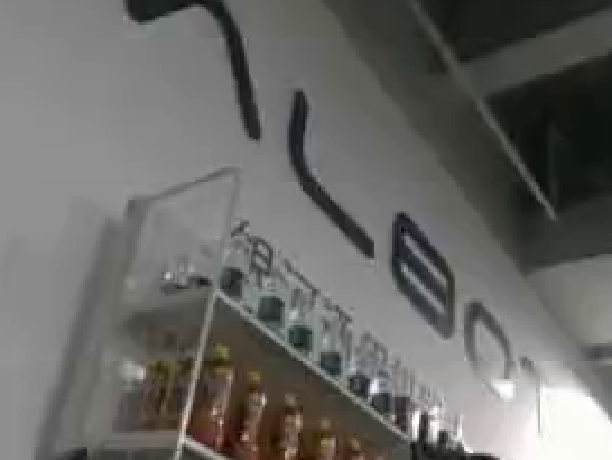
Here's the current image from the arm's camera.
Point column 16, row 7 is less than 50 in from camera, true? Yes.
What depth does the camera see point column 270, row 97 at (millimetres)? The depth is 906 mm.
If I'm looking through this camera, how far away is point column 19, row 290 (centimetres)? It's roughly 53.1 cm from the lens.
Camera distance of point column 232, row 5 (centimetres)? It's about 88.4 cm away.
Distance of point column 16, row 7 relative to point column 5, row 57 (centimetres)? Straight line: 5.2 cm.
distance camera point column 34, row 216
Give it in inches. 22.1 in, roughly.
